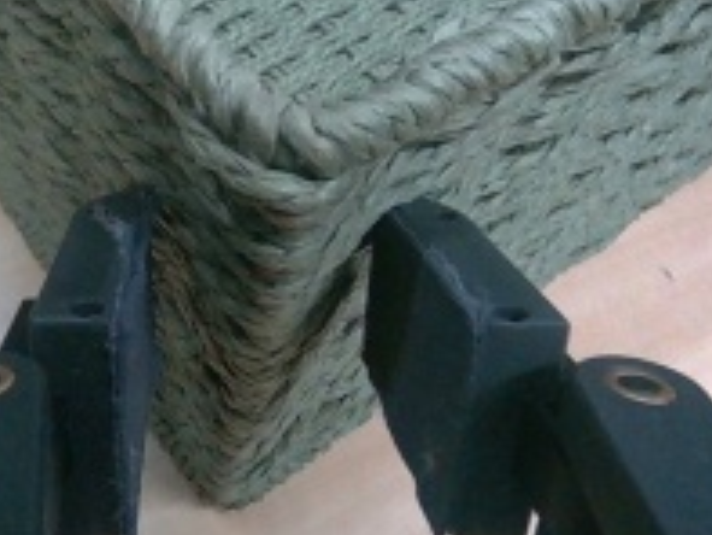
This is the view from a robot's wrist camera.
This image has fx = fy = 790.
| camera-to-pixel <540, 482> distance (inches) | 3.2 |
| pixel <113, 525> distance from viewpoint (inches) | 3.1 |
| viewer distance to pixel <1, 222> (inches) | 7.4 |
